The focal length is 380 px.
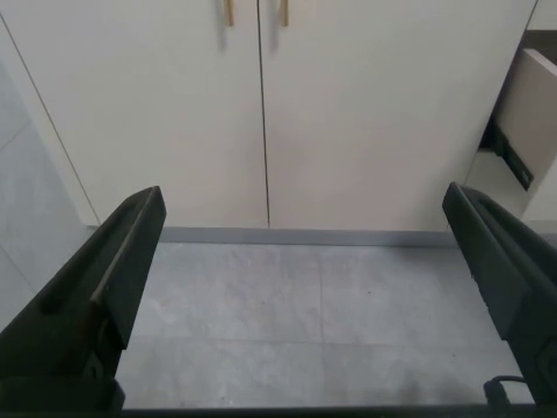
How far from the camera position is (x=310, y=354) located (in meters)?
0.742

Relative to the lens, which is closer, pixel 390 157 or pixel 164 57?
pixel 164 57

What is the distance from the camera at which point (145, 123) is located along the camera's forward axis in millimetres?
661

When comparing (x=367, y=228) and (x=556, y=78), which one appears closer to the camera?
(x=556, y=78)

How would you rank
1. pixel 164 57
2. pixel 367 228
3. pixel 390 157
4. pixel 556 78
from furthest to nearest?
pixel 367 228
pixel 390 157
pixel 164 57
pixel 556 78

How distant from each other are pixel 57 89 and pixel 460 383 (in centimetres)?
86.7

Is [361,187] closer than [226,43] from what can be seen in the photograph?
No

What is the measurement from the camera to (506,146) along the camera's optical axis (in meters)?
0.610

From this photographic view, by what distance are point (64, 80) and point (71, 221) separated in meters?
0.304

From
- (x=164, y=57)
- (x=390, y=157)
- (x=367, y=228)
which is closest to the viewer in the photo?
(x=164, y=57)

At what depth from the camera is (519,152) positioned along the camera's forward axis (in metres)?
0.579

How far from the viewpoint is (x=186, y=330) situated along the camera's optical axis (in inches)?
30.93

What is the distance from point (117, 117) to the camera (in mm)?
653

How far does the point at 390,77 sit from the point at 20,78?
58.5 cm

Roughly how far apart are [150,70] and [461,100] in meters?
0.496

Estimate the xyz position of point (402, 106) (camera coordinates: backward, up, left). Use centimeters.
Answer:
(-62.7, 16.8, -20.2)

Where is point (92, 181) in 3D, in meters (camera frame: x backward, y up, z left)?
(-0.752, 0.054, 0.368)

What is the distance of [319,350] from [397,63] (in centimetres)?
53.5

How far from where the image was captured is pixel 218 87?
2.013 feet

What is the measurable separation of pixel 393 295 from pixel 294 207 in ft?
0.966

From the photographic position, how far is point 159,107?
640mm

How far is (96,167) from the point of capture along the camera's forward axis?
2.384 feet

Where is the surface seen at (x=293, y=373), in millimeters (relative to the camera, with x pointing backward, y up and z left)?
(-718, -311, -27)
